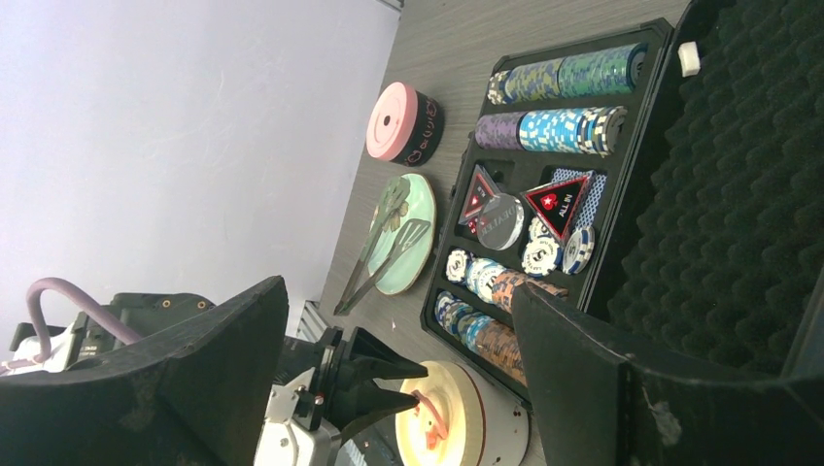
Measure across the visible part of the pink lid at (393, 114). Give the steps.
Real span ≈ 11.6 cm
Edge pixels: (379, 158), (404, 84)
Span in the image = √((404 − 379)² + (158 − 84)²) = 78 px
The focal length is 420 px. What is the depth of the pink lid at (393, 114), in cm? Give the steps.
Distance = focal length × real span ÷ span in the image = 420 × 11.6 ÷ 78 = 62.5 cm
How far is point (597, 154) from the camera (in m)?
0.347
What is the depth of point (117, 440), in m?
0.061
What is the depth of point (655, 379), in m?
0.064
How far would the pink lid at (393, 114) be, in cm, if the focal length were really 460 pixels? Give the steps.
Distance = focal length × real span ÷ span in the image = 460 × 11.6 ÷ 78 = 68.4 cm
